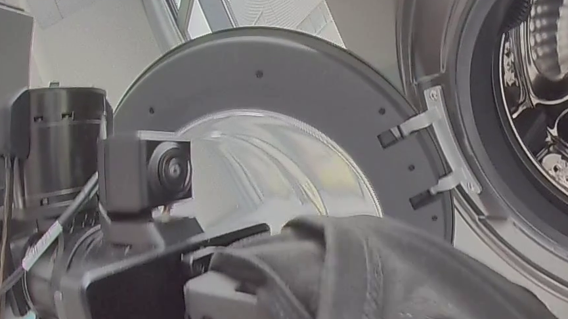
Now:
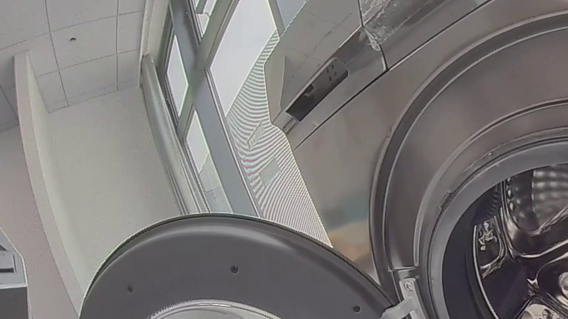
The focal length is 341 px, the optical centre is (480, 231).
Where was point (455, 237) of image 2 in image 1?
[484, 39]
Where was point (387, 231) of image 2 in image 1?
[413, 41]
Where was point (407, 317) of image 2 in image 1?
[429, 127]
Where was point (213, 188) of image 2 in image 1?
hidden
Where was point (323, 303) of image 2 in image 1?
[348, 107]
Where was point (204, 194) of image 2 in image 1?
hidden
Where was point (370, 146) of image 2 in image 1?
out of view
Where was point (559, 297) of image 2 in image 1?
out of view
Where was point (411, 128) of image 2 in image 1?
out of view
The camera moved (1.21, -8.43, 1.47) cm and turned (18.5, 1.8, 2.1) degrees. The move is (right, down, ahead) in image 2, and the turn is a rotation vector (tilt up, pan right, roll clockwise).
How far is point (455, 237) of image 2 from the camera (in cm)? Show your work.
In image 1: (484, 39)
Lens distortion: too large to triangulate
Estimated depth ≈ 30.3 cm
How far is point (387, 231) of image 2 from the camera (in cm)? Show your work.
In image 1: (413, 41)
Lens distortion: too large to triangulate
Estimated depth ≈ 34.1 cm
